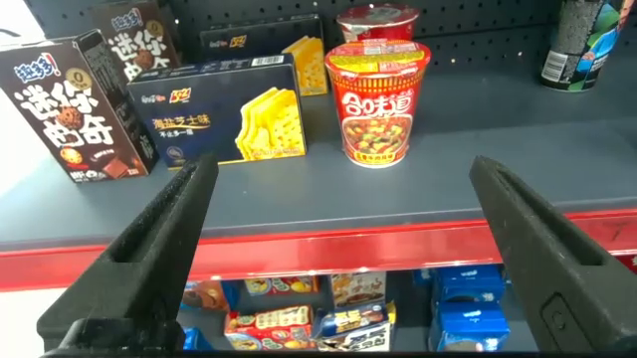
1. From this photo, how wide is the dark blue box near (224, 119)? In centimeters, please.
approx. 10.0 cm
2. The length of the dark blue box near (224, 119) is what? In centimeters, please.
approx. 15.7 cm
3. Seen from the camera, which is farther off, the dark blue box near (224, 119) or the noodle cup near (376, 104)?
the dark blue box
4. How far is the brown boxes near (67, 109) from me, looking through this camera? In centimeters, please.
approx. 30.3 cm
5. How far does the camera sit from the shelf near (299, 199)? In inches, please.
approx. 11.9 in
